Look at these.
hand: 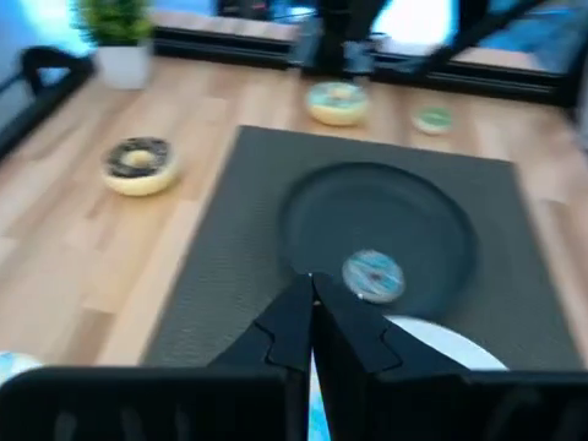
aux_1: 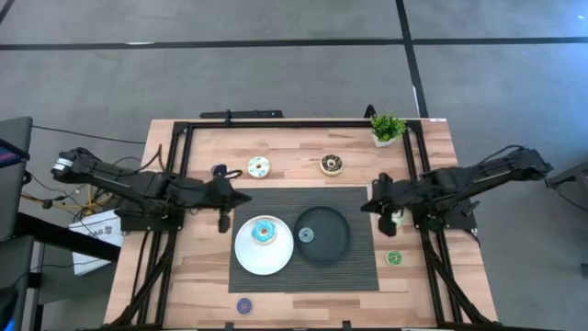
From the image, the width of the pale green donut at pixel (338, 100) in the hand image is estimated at 3.3 inches.
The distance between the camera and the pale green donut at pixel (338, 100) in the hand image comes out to 21.4 inches.
